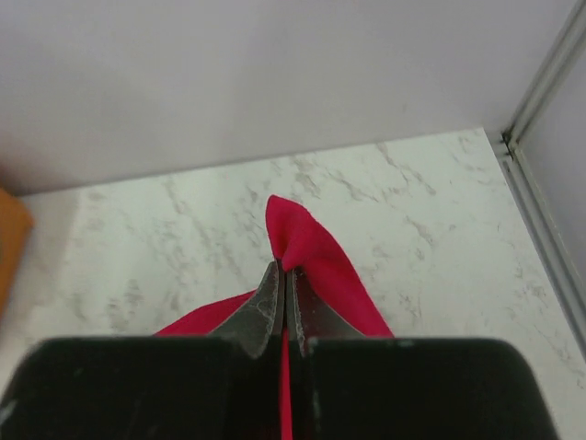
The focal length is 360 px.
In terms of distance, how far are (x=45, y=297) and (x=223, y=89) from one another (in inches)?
19.04

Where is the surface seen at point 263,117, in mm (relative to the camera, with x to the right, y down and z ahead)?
(-51, -177, 620)

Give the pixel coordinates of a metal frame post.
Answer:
(541, 101)

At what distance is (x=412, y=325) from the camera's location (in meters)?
0.529

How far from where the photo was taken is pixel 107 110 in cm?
57.9

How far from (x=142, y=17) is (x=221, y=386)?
21.04 inches

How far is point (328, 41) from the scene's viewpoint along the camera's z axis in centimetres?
50.2

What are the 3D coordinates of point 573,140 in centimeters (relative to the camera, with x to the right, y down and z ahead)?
(42.3, -12.0, 54.0)

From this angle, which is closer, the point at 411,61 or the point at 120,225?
the point at 411,61

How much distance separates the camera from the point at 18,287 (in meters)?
0.651

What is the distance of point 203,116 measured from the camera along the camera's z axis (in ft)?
1.997

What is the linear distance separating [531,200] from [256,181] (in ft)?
1.589

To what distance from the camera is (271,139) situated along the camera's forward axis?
26.32 inches

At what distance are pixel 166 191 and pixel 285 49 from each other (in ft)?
1.188

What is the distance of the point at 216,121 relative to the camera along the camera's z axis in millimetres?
619

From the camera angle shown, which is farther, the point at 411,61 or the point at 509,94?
the point at 509,94

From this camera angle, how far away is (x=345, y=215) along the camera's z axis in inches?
24.75

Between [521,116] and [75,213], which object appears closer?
[521,116]
